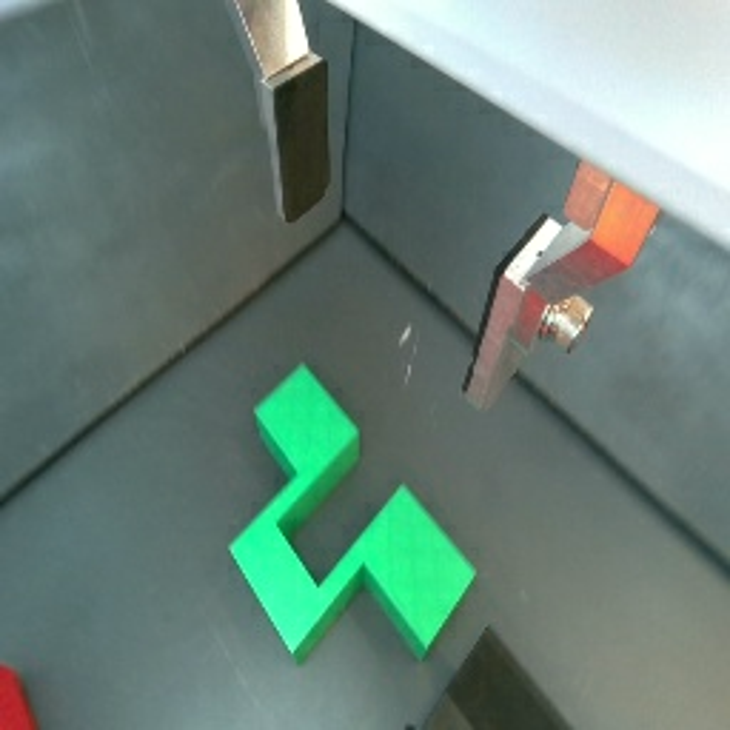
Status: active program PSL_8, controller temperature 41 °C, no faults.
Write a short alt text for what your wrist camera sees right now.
A robot's gripper fingers hang above a green angular block lying in a grey-walled bin.

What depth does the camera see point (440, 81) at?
38.9 cm.

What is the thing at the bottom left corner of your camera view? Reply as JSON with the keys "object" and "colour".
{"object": "partly visible object, cut off by the image edge", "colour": "red"}

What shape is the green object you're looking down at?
Angular zigzag with square-ended arms

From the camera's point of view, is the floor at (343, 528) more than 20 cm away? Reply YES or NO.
YES.

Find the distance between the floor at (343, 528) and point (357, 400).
7.9 cm.

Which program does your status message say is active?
The active program is PSL_8.

